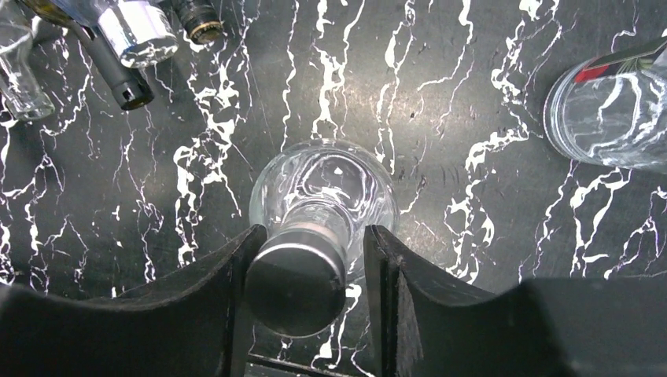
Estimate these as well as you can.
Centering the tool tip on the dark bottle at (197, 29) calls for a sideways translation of 0.096 metres left.
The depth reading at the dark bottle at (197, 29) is 0.263 metres.
